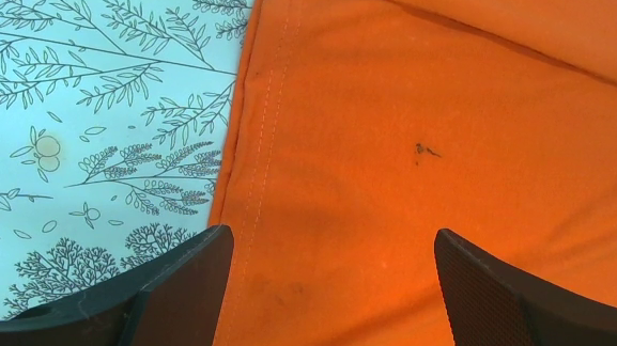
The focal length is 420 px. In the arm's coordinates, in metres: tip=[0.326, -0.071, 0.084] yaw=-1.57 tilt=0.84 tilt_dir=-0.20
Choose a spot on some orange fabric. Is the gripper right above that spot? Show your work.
Orange fabric: pixel (557, 172)
Going straight down, the gripper lands at: (303, 214)
Error right in the image ~ 0.146 m
Error up in the image ~ 0.021 m
Image right, in the arm's axes = (cos(yaw), sin(yaw)) = (cos(-1.57), sin(-1.57)) = (0.001, -1.000)
Image up, in the arm's axes = (-sin(yaw), cos(yaw)) = (1.000, 0.001)
Move = error right * image right + error up * image up = 0.146 * (0.001, -1.000) + 0.021 * (1.000, 0.001) = (0.021, -0.146) m
Target = tip + move = (0.326, -0.071) + (0.021, -0.146) = (0.347, -0.217) m
Length of the move = sqrt(0.021**2 + (-0.146)**2) = 0.148 m
Lined up (within 0.02 m)? 0.148 >= 0.02, so no
